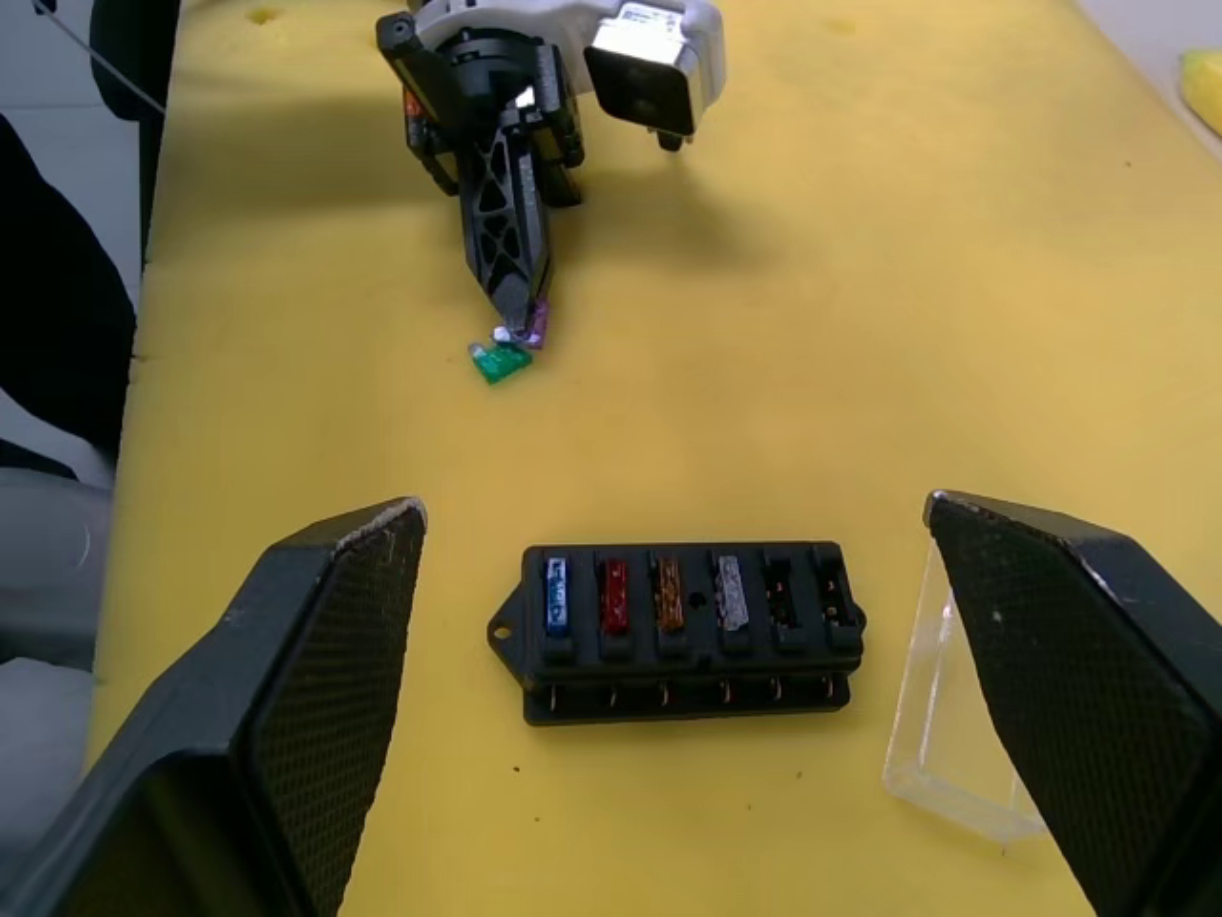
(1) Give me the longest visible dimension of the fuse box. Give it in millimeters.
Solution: 99 mm
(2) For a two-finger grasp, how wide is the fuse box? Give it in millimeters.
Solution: 43 mm
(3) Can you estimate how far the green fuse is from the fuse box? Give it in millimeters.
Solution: 113 mm
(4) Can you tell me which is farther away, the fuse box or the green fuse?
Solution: the green fuse
